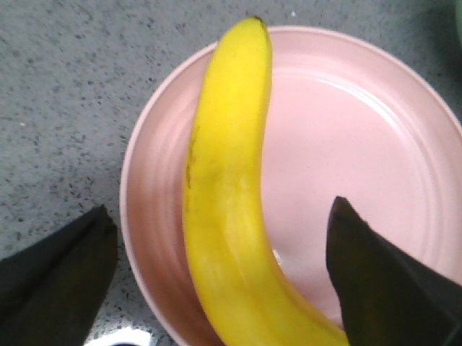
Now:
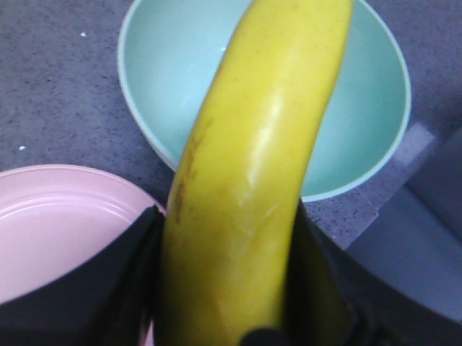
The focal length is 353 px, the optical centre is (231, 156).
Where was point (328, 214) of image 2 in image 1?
out of view
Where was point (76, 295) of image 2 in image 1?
on the gripper
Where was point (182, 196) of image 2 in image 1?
moved
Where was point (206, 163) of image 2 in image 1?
moved
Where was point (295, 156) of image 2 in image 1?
moved
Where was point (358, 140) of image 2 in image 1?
out of view
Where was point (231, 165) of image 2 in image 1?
moved
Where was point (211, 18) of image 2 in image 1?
out of view
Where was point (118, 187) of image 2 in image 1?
[405, 80]
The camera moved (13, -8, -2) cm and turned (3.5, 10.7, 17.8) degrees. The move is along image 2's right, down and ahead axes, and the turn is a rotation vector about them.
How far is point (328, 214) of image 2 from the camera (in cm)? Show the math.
In image 1: out of view, so can't triangulate
Estimated depth ≈ 30.3 cm
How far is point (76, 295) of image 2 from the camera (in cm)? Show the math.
In image 1: it moves with the camera, so can't triangulate
Estimated depth ≈ 7.0 cm
